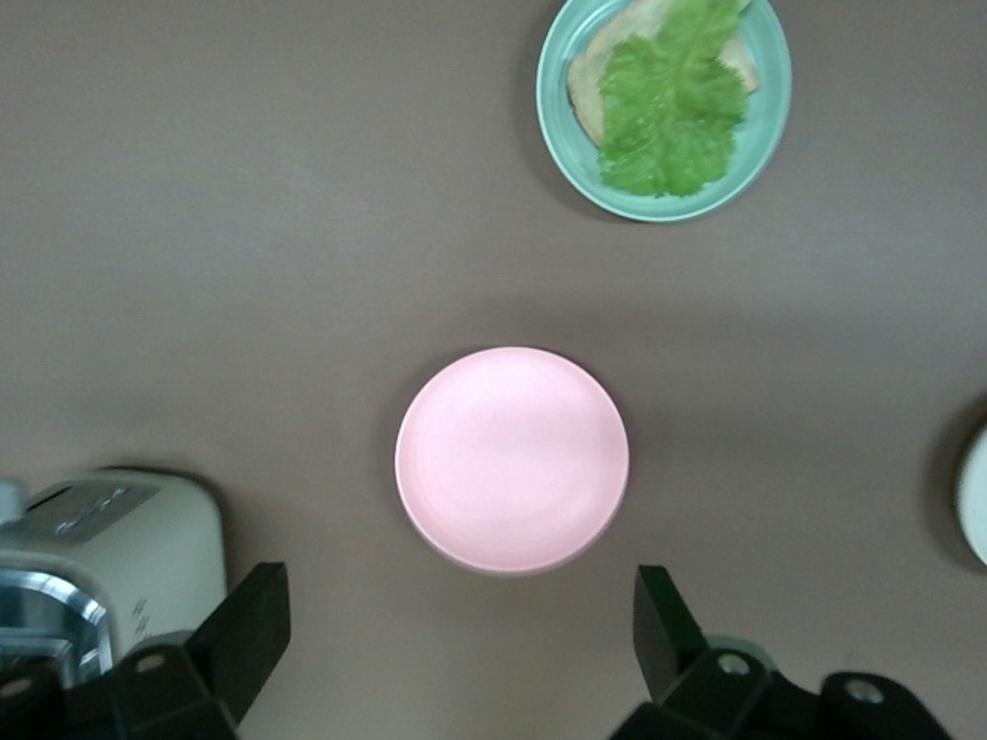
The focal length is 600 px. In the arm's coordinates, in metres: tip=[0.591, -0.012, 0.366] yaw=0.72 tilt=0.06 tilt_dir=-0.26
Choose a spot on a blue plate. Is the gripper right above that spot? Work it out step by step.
Blue plate: at (583, 153)
Spot straight below the gripper: (473, 393)
Error right in the image ~ 0.093 m
Error up in the image ~ 0.197 m
Image right, in the arm's axes = (cos(yaw), sin(yaw)) = (cos(0.72), sin(0.72)) = (0.752, 0.659)
Image up, in the arm's axes = (-sin(yaw), cos(yaw)) = (-0.659, 0.752)
Move = error right * image right + error up * image up = 0.093 * (0.752, 0.659) + 0.197 * (-0.659, 0.752) = (-0.060, 0.209) m
Target = tip + move = (0.591, -0.012) + (-0.060, 0.209) = (0.531, 0.197) m
Distance to move = sqrt((-0.060)**2 + 0.209**2) = 0.217 m
Lined up (within 0.02 m)? 0.217 >= 0.02, so no
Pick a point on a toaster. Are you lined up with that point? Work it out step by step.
Toaster: at (111, 555)
Spot straight below the gripper: (473, 393)
Error right in the image ~ -0.234 m
Error up in the image ~ -0.078 m
Image right, in the arm's axes = (cos(yaw), sin(yaw)) = (cos(0.72), sin(0.72)) = (0.752, 0.659)
Image up, in the arm's axes = (-sin(yaw), cos(yaw)) = (-0.659, 0.752)
Move = error right * image right + error up * image up = -0.234 * (0.752, 0.659) + (-0.078) * (-0.659, 0.752) = (-0.125, -0.213) m
Target = tip + move = (0.591, -0.012) + (-0.125, -0.213) = (0.466, -0.225) m
Distance to move = sqrt((-0.125)**2 + (-0.213)**2) = 0.247 m
Lined up (within 0.02 m)? 0.247 >= 0.02, so no
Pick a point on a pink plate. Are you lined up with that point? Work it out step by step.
Pink plate: at (512, 455)
Spot straight below the gripper: (473, 393)
Error right in the image ~ 0.033 m
Error up in the image ~ -0.057 m
Image right, in the arm's axes = (cos(yaw), sin(yaw)) = (cos(0.72), sin(0.72)) = (0.752, 0.659)
Image up, in the arm's axes = (-sin(yaw), cos(yaw)) = (-0.659, 0.752)
Move = error right * image right + error up * image up = 0.033 * (0.752, 0.659) + (-0.057) * (-0.659, 0.752) = (0.062, -0.021) m
Target = tip + move = (0.591, -0.012) + (0.062, -0.021) = (0.653, -0.033) m
Distance to move = sqrt(0.062**2 + (-0.021)**2) = 0.065 m
Lined up (within 0.02 m)? 0.065 >= 0.02, so no
